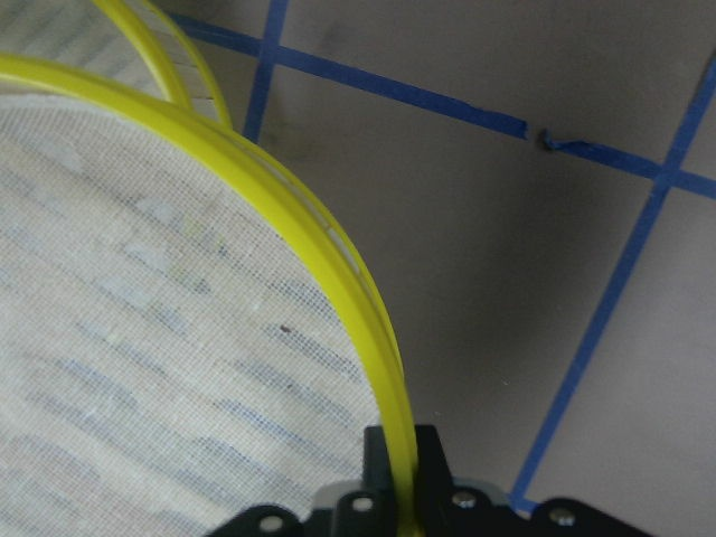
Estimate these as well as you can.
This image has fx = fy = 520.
What's the camera depth reading for the surface at <24, 454>? No need to be exact. 6 in from the camera.
Compared with the surface at <665, 404>, is the surface at <234, 300> farther from the camera? True or false? False
Which of the two, the surface at <64, 234> or the surface at <402, 205>, is further from the camera? The farther one is the surface at <402, 205>.
How far does the camera sit from the surface at <396, 298>? No need to be exact. Close to 13 in.
how far away is the surface at <531, 182> from the camera in this shot
No need to be exact. Depth: 12 in.
Any idea how far the surface at <402, 205> is from the surface at <234, 300>? No need to be exact. Close to 7 in.
How far is it from the surface at <665, 404> over to the surface at <396, 298>? No need to be exact. I get 7 in.
